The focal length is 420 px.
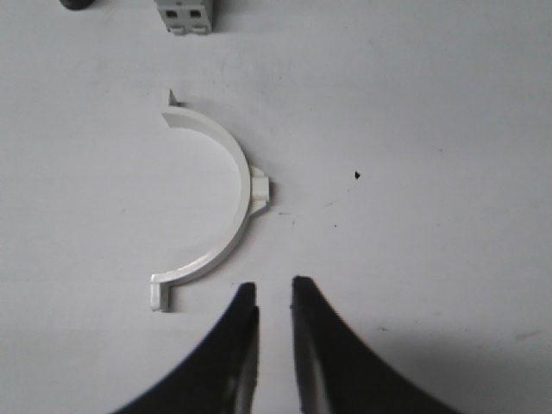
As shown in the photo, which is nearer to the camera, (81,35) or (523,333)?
(523,333)

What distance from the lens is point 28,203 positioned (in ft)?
0.967

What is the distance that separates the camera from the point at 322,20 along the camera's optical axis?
0.338 metres

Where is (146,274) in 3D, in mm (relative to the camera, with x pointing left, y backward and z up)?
(82, -277, -50)

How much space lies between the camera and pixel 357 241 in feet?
0.911

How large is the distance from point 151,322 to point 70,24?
246 mm

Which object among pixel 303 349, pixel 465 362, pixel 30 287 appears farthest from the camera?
pixel 30 287

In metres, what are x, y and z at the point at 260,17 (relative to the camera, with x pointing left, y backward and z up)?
(0.010, -0.341, 0.143)

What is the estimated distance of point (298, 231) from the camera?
0.282 m

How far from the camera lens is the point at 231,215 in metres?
0.288

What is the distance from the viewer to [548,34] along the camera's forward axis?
326 mm

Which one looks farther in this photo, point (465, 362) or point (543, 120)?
point (543, 120)

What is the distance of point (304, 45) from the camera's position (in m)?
0.331

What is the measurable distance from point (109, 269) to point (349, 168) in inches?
6.84

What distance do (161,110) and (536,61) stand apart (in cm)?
27.7

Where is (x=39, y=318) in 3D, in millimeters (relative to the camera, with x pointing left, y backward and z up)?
(147, -269, -76)

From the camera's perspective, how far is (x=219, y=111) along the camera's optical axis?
1.031 feet

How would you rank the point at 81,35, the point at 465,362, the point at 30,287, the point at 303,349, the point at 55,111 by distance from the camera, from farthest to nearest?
1. the point at 81,35
2. the point at 55,111
3. the point at 30,287
4. the point at 465,362
5. the point at 303,349

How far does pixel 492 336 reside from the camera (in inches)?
10.06

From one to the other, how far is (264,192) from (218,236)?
0.043 m

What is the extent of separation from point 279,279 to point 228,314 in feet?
0.590

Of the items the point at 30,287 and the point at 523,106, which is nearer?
the point at 30,287
